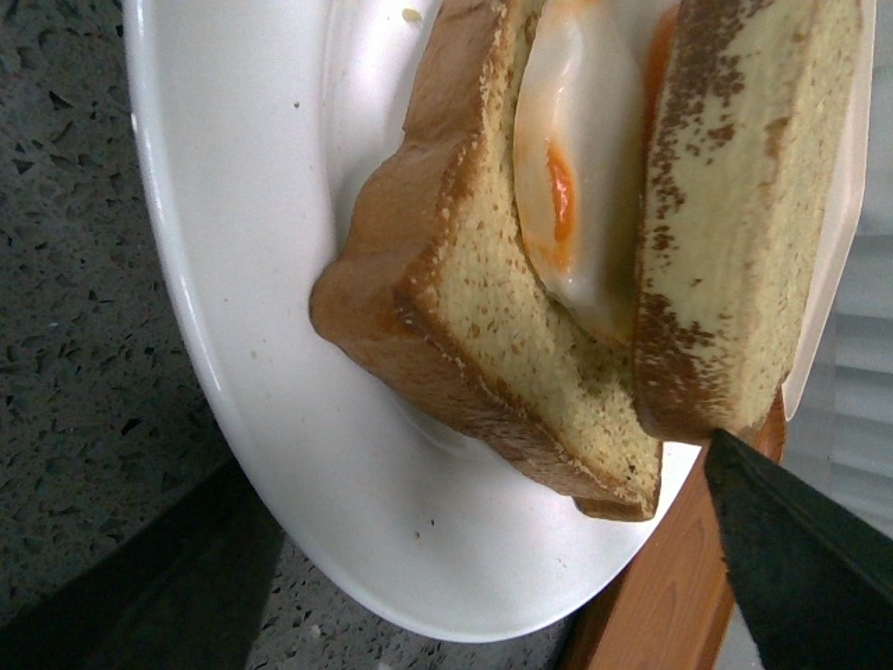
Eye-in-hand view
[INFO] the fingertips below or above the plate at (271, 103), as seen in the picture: below
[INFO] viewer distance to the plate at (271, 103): 3 inches
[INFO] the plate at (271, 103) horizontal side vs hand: left
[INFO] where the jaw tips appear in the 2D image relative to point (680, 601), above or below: above
